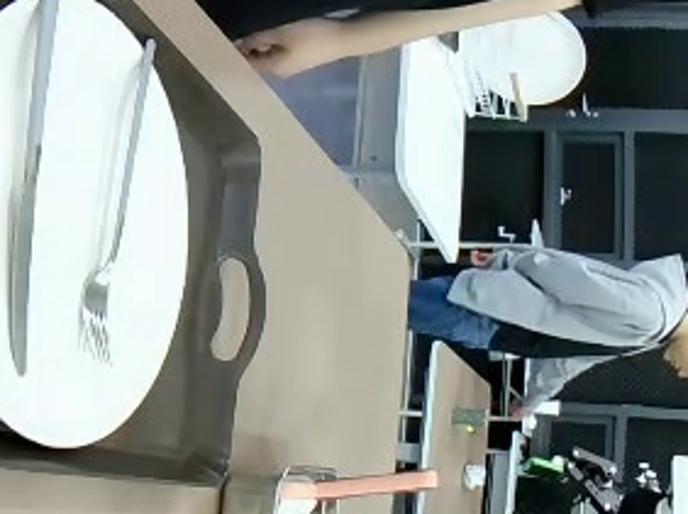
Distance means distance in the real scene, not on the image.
The vector from the spot at pixel [657, 125] to the spot at pixel [447, 166] has a length of 9.8 ft.
The z-distance from the camera to the spot at pixel [164, 149] is 1.9 ft.
Weighing the spot at pixel [659, 503] against the spot at pixel [147, 230] for camera distance, the nearer is the spot at pixel [147, 230].
Checking the spot at pixel [447, 166] against the spot at pixel [579, 432], the farther from the camera turns out to be the spot at pixel [579, 432].
